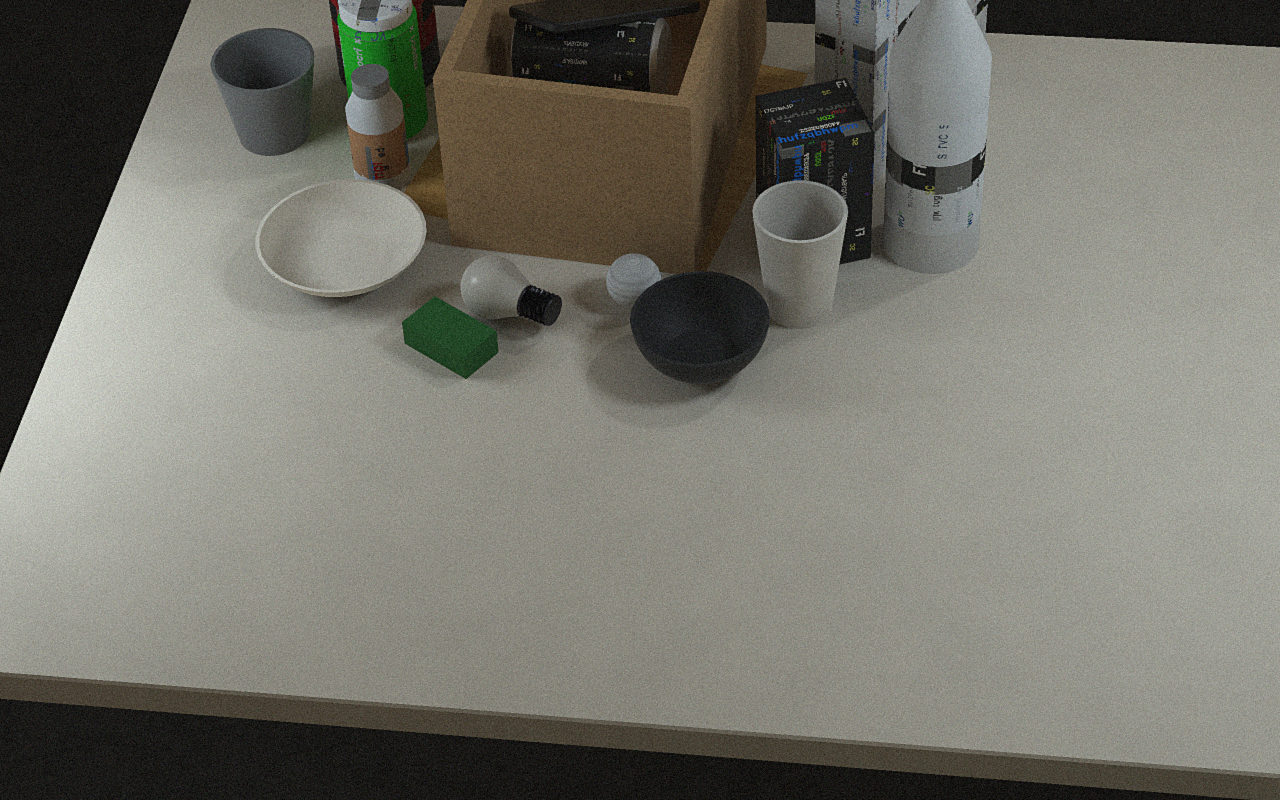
Question: How far from the bowl at (700,326) is the ball at (631,278)?
Answer: 0.06 m.

Question: What's the distance from my viewpoint to the bottle at (377,128)?
Answer: 2.20 m.

Question: Can you estimate how far the bottle at (377,128) is from the block at (450,337)?
Answer: 0.21 m.

Question: The spot at (645,266): less than 3.4 m from camera?
Answer: Yes.

Question: Say the depth of the bowl at (700,326).
Answer: 2.12 m.

Question: How far into the scene is the block at (450,337), counting from the camera?
Answer: 2.09 m.

Question: How far into the scene is the ball at (631,278), counting from the camera?
Answer: 2.11 m.

